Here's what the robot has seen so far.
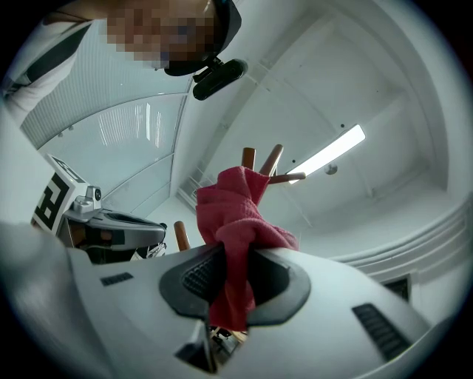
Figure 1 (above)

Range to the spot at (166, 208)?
Approximately 3.10 metres.
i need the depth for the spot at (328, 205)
Approximately 1.85 metres.
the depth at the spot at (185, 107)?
Approximately 1.31 metres.
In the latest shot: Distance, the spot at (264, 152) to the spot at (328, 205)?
Approximately 1.65 metres.
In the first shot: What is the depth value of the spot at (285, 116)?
Approximately 1.47 metres.
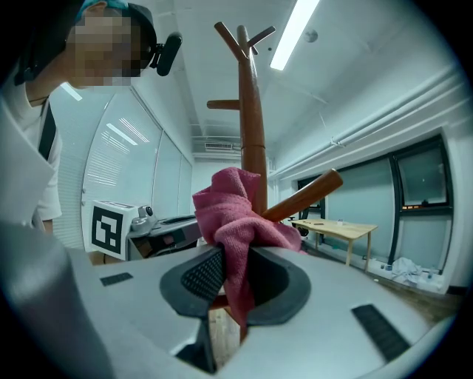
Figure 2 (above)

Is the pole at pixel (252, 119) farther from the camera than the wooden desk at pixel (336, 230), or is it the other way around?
The wooden desk.
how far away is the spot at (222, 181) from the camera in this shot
Approximately 0.11 metres.
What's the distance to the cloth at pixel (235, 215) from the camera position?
Approximately 0.10 metres.
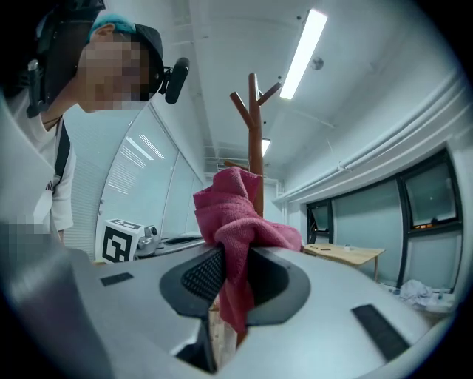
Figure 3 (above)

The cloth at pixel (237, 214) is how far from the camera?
Approximately 0.11 metres.
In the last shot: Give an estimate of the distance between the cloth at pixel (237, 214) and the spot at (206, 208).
Approximately 0.03 metres.
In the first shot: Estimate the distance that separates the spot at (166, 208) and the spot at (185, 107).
Approximately 2.89 metres.
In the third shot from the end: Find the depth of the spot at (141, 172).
Approximately 1.58 metres.
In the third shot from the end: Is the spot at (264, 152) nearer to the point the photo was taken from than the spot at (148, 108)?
No.
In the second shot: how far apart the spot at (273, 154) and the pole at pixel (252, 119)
Approximately 4.46 metres.
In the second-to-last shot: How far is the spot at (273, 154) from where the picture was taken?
Approximately 4.19 metres.
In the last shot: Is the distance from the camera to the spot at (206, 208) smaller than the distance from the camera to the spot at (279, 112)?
Yes.
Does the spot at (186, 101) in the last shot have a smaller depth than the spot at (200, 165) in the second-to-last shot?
Yes.
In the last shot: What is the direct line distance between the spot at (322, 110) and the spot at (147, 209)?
Approximately 3.54 metres.
